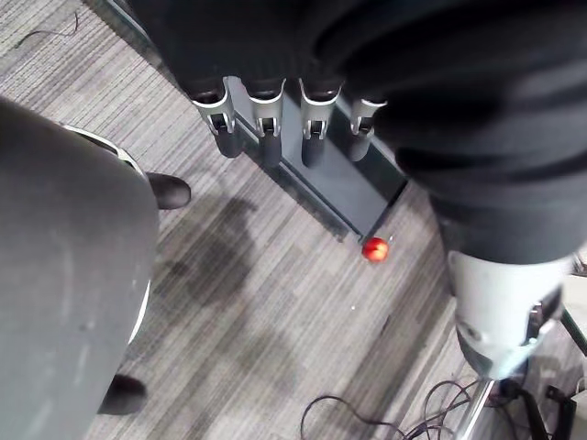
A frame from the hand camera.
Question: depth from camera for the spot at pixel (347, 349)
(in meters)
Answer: Estimated at 0.731 meters.

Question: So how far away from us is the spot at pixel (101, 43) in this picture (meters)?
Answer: Approximately 0.512 meters.

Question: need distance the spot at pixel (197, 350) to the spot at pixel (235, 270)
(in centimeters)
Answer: They're about 18.3 centimeters apart.

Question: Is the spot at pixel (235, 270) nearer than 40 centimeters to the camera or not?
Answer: No.

